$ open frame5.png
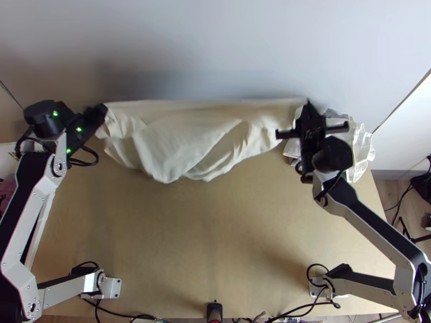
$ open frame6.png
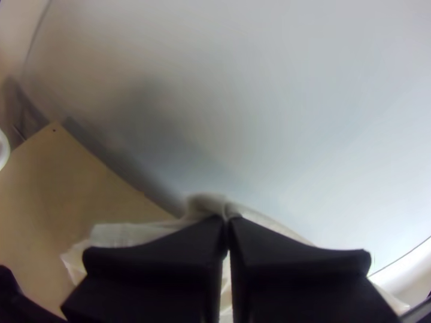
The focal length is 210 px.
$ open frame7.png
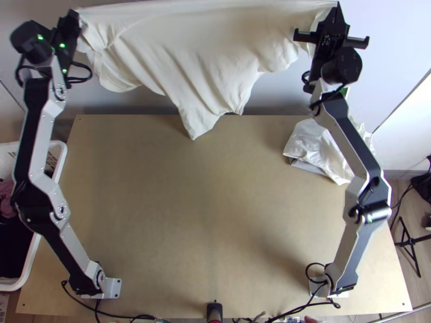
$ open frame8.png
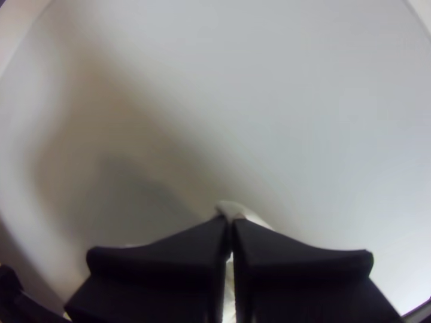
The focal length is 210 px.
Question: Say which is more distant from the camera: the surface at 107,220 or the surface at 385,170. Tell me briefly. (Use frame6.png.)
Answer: Farther: the surface at 385,170

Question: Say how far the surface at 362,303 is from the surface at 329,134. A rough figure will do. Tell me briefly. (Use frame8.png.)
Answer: I get 0.15 meters.

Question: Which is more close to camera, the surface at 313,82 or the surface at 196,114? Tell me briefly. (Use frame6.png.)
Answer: The surface at 313,82 is closer to the camera.

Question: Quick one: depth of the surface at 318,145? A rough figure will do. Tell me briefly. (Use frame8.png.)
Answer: Close to 0.16 meters.

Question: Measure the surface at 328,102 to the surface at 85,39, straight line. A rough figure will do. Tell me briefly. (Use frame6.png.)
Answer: Roughly 0.61 meters.

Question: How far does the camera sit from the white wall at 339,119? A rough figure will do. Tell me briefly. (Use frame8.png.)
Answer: I'd say 0.15 meters.

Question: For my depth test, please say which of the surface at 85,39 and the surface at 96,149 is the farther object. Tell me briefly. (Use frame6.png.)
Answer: I'd go with the surface at 96,149.

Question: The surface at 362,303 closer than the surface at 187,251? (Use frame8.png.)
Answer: yes

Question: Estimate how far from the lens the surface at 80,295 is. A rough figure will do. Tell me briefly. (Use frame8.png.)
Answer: Depth: 0.03 meters.

